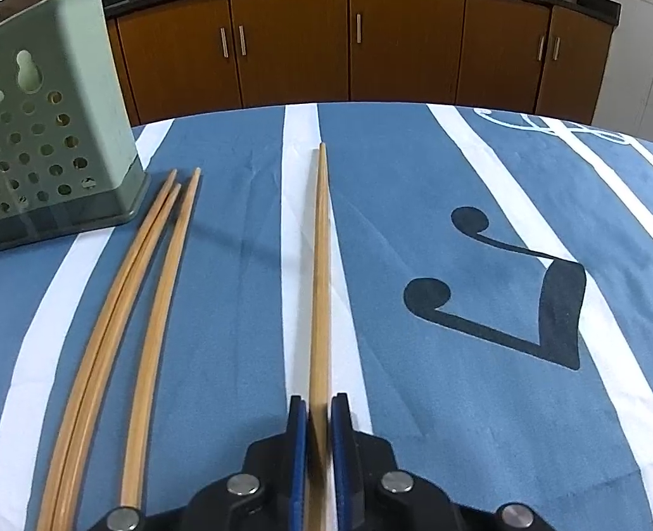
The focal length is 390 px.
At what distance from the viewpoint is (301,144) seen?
27.6 cm

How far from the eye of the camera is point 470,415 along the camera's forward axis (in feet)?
0.40

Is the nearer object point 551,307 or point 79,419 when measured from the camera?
point 79,419

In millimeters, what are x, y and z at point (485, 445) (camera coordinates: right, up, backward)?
(55, -60, -114)

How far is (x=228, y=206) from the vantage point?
0.717ft

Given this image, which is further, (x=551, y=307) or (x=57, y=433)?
(x=551, y=307)

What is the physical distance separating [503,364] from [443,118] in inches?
9.85

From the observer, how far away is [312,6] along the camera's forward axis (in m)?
1.07

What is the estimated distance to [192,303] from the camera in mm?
165

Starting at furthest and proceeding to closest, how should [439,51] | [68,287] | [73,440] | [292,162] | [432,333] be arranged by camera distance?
[439,51]
[292,162]
[68,287]
[432,333]
[73,440]

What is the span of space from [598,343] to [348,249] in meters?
0.13

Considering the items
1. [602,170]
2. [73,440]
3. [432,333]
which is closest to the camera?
[73,440]

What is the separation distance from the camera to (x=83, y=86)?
0.508 ft

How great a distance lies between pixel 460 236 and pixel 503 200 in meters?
0.06

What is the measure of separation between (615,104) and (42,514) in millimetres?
1988

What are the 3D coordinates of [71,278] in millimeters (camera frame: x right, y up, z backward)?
(-138, -3, -180)

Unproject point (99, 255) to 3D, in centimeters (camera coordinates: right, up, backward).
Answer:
(-12.7, 0.9, -19.2)

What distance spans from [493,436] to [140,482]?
12.2 centimetres

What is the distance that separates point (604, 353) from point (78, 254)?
279 mm

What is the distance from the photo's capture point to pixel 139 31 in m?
1.00

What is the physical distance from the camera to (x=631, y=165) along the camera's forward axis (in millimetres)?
295

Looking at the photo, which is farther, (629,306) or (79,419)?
(629,306)

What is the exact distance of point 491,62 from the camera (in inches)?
49.41
